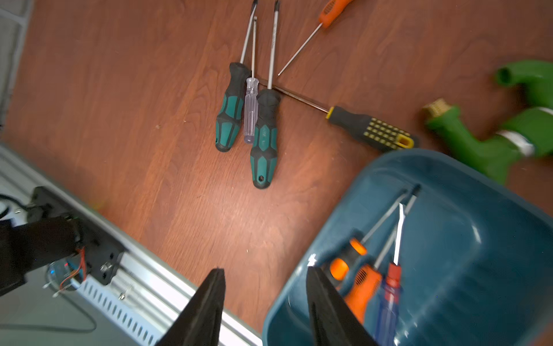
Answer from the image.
Question: Quick question: if the gripper goes left, does it move away from the shallow teal-blue plastic storage box @ <477, 256>?
Answer: yes

Question: To get to the shallow teal-blue plastic storage box @ <477, 256>, does the all-orange screwdriver @ <325, 19> need to travel up or down in the frame?
Answer: down

Question: So, are my fingers currently right of the all-orange screwdriver @ <325, 19>?
Answer: no

